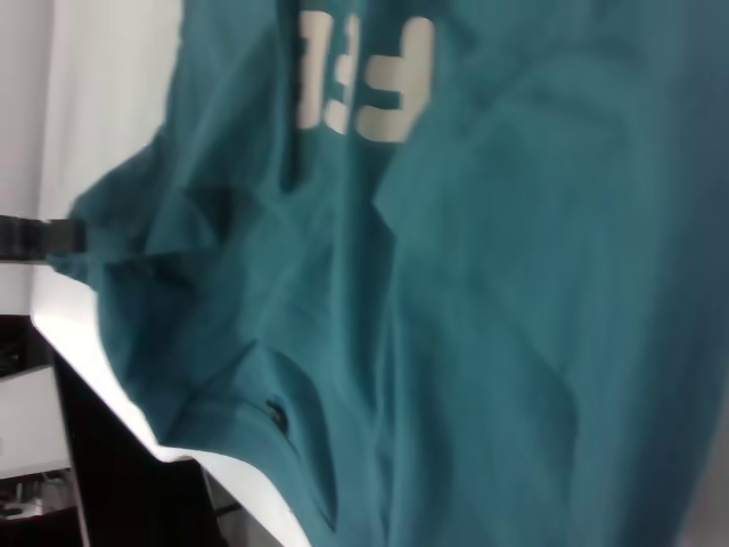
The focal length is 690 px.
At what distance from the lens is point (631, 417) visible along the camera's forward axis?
18.8 centimetres

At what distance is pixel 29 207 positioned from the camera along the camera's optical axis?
820mm

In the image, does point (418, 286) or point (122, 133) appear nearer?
point (418, 286)

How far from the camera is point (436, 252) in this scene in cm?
24.9

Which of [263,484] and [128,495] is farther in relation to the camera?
[128,495]

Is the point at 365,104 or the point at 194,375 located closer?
the point at 365,104

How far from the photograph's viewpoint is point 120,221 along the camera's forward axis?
43.5cm

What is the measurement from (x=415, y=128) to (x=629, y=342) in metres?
0.111

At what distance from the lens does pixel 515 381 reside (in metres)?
0.224

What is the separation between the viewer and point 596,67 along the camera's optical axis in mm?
202

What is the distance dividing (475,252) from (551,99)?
55 mm

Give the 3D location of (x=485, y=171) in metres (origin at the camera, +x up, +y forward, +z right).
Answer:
(0.035, 0.230, 0.038)

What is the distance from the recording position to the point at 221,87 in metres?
0.365

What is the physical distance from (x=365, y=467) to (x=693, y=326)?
0.153 metres

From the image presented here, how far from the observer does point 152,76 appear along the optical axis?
20.68 inches

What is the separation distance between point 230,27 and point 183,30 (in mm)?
61

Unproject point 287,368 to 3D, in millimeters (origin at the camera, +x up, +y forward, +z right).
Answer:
(-44, 328, -40)

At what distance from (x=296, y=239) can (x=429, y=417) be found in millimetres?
120

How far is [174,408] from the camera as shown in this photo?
1.330 feet

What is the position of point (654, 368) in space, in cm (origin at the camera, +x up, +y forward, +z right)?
(-2.4, 18.3, 7.4)

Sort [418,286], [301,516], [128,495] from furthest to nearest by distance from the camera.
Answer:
[128,495]
[301,516]
[418,286]

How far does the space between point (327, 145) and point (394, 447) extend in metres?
0.143

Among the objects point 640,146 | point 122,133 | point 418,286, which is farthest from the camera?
point 122,133
